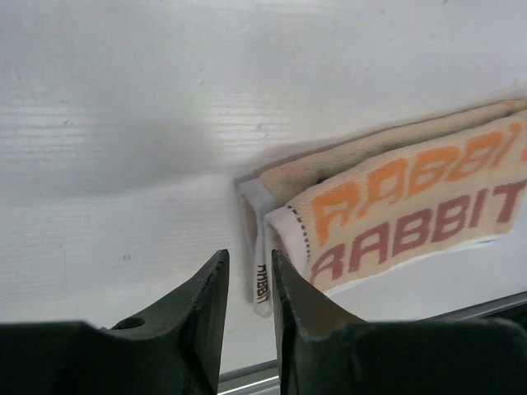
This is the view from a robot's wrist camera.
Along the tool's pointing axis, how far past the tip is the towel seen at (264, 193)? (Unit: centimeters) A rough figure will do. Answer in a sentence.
To be level with the towel seen at (264, 193), the gripper must still advance 5cm.

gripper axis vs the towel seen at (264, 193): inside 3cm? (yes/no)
yes

